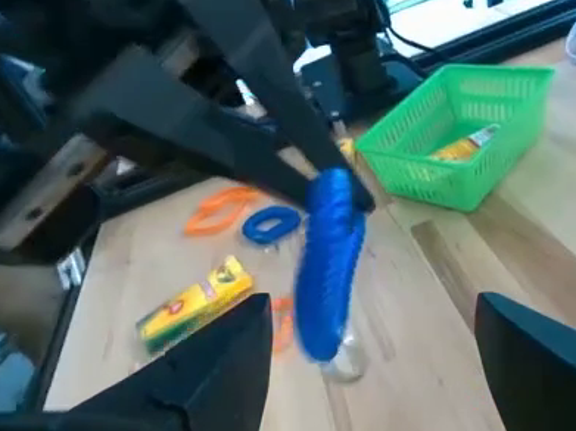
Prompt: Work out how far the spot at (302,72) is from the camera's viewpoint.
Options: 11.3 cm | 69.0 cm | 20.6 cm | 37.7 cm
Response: 69.0 cm

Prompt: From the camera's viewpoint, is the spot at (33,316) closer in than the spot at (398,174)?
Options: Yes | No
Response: No

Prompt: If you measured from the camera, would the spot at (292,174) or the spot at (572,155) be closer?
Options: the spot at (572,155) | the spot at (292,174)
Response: the spot at (292,174)

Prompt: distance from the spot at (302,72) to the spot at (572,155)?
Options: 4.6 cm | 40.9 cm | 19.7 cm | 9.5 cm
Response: 40.9 cm

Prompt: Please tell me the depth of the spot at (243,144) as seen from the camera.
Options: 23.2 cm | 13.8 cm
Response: 13.8 cm

